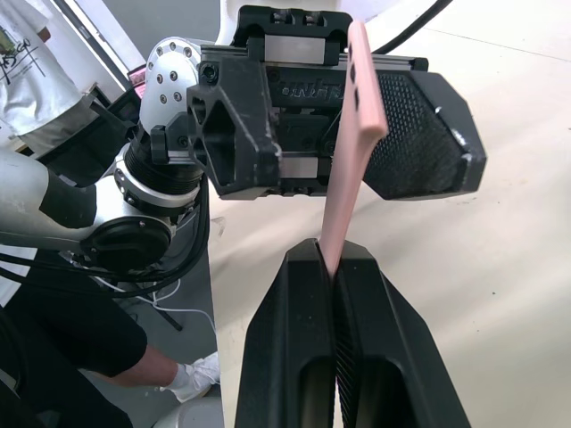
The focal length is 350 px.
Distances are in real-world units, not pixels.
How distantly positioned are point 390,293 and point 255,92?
0.179 ft

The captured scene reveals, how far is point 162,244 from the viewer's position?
291 millimetres

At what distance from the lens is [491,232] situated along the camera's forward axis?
9.20 inches

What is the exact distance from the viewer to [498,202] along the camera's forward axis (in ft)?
0.81

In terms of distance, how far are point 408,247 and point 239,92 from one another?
8.10 inches

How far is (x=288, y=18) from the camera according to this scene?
0.369ft

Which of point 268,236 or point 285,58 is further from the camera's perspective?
point 268,236

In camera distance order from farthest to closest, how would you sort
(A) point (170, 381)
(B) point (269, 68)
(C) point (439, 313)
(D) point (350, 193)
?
(A) point (170, 381), (C) point (439, 313), (B) point (269, 68), (D) point (350, 193)

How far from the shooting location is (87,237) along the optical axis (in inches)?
10.55

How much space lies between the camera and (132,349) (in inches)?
31.79

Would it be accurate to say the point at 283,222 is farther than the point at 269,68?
Yes

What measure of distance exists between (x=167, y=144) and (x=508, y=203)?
0.23 meters

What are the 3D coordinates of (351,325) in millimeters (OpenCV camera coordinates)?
(11, 20, 62)

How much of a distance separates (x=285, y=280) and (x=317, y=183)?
6.9 centimetres

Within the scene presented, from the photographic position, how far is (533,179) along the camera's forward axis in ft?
0.82

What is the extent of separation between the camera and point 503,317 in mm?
193

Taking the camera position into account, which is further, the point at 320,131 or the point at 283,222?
the point at 283,222

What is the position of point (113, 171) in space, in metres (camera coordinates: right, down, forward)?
(-0.134, -0.033, 0.273)

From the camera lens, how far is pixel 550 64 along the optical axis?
33.3 cm

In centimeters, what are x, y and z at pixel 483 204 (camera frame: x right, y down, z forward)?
(14.2, -0.7, 25.2)

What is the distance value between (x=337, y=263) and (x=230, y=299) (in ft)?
0.81

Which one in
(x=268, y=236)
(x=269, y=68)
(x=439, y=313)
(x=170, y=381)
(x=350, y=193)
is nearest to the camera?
(x=350, y=193)

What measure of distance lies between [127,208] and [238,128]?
225 mm
